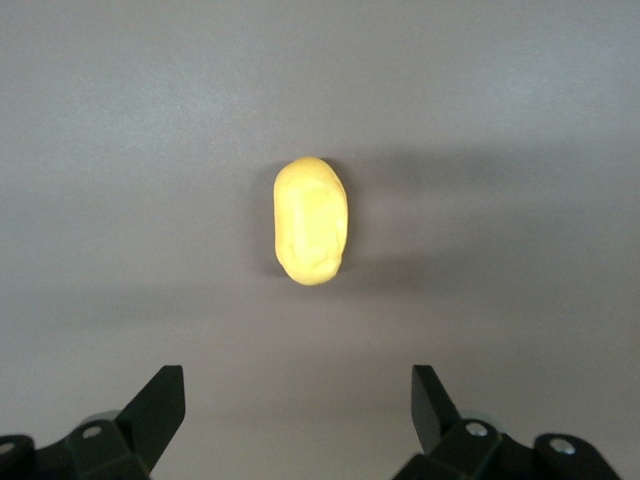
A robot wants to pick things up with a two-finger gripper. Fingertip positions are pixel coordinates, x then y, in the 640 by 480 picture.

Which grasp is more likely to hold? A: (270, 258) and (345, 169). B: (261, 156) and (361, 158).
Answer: A

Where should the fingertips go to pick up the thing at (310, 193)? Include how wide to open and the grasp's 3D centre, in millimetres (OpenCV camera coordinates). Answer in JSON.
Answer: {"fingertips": [[263, 219], [360, 219]], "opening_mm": 74, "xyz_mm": [-9, -19, 297]}

